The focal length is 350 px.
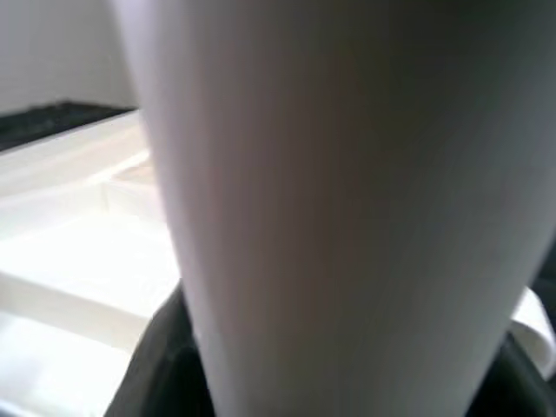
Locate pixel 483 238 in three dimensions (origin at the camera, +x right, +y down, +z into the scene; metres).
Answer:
(0.030, 0.005, 0.051)

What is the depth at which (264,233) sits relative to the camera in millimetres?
51

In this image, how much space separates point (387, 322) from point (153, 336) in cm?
4.1

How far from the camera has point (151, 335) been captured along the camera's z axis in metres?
0.064

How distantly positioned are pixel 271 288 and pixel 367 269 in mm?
15

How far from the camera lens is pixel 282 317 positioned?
0.056 metres

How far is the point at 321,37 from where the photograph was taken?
0.133 feet

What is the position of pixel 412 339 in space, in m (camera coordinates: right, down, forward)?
(0.022, 0.022, 0.057)

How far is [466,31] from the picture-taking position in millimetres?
39

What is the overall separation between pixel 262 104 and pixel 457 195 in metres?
0.029

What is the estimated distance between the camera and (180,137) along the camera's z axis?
51 millimetres

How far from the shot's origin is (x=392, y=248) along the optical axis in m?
0.050

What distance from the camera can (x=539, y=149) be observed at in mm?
47

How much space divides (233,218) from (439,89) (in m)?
0.032

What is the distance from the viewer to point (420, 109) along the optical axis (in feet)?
0.140

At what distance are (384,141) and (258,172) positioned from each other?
0.017m

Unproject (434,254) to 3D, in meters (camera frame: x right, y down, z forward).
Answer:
(0.023, 0.007, 0.051)

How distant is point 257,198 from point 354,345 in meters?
0.029
